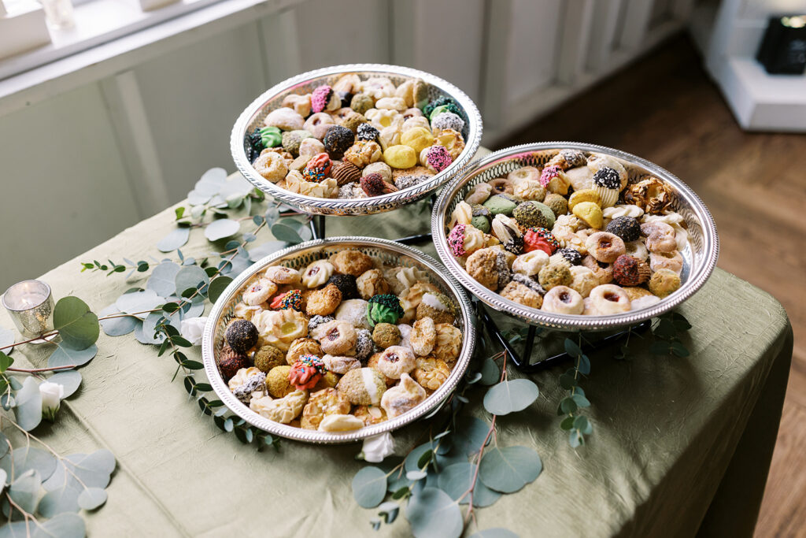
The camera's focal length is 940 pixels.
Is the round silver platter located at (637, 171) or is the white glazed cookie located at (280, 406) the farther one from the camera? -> The round silver platter is the more distant one.
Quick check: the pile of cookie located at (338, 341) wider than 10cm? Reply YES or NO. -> YES
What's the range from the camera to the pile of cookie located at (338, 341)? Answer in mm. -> Approximately 1096mm.
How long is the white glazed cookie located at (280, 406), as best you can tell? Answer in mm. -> My estimate is 62mm.
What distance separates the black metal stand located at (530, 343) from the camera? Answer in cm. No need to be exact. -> 112cm, roughly.
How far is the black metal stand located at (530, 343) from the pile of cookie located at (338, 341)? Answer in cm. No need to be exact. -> Estimated: 23cm.
